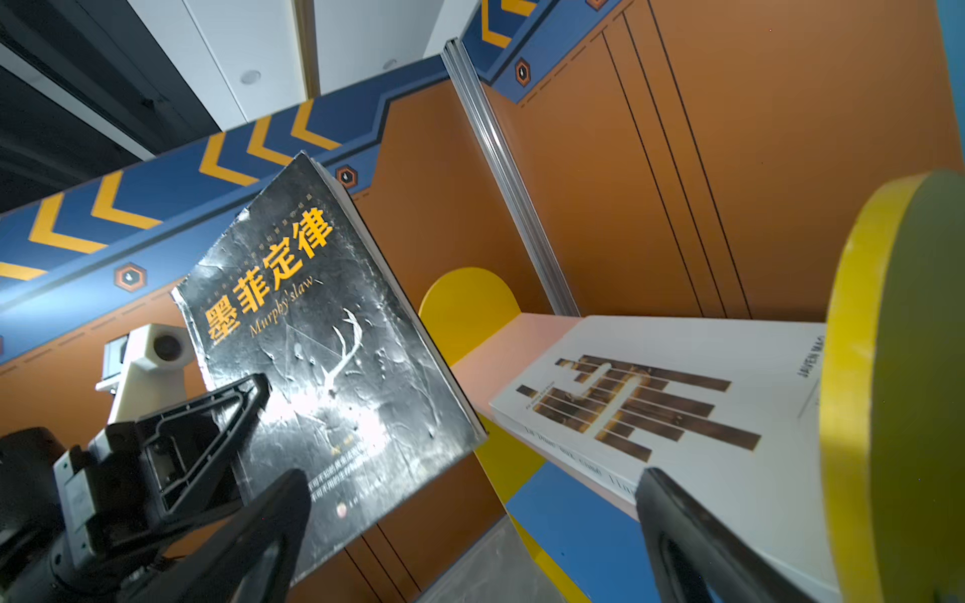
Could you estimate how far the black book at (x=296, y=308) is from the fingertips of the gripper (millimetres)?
About 175 millimetres
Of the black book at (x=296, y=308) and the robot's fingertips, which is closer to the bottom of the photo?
The robot's fingertips
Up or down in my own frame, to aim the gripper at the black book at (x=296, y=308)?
Down
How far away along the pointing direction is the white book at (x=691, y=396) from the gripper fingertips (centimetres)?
About 11.9 centimetres
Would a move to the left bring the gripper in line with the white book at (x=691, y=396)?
No
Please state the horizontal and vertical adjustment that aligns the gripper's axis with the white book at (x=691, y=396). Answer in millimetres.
158 millimetres to the right, 82 millimetres down
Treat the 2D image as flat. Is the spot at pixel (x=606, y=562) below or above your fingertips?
Below
